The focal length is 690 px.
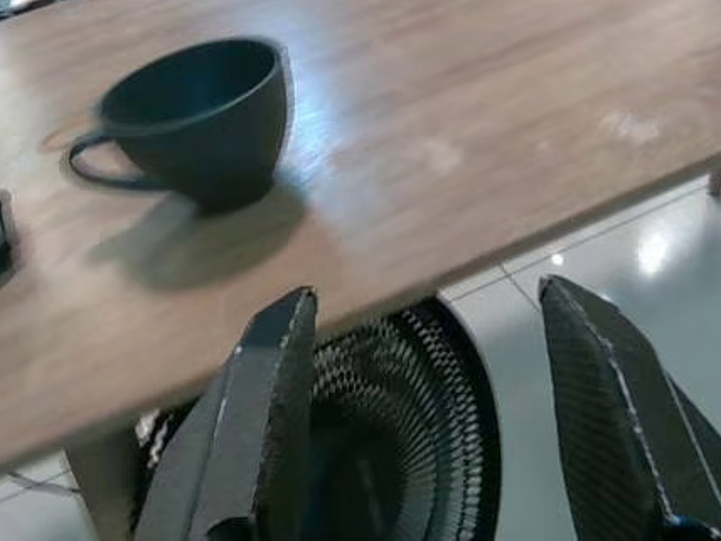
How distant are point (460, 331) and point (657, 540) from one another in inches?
19.18

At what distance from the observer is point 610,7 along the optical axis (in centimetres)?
40.9

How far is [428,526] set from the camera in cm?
57.5

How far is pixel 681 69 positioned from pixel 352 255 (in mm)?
197

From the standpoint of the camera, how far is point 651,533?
69 millimetres

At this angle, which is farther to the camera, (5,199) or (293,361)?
(5,199)

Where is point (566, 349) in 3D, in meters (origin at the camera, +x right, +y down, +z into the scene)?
(0.029, 0.011, 0.096)

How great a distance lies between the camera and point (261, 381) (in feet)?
0.27

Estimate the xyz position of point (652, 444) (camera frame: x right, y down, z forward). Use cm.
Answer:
(3.0, 1.8, 7.2)

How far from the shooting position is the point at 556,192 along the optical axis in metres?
0.29

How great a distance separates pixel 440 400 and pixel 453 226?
0.30 m

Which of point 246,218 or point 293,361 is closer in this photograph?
point 293,361

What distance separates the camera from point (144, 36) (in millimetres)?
601

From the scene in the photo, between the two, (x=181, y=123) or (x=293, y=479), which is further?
(x=181, y=123)

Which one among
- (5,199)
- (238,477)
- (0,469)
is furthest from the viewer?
(5,199)

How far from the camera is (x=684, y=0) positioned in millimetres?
394

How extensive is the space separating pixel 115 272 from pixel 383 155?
0.14 meters

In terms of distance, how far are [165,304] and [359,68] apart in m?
0.21

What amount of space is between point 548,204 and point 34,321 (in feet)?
0.76

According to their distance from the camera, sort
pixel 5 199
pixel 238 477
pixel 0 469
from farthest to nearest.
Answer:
pixel 5 199 > pixel 0 469 > pixel 238 477

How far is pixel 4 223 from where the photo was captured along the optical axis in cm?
36.1

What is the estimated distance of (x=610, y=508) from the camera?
7.8 centimetres

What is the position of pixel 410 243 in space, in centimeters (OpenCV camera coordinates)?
(2.1, -1.2, 28.7)
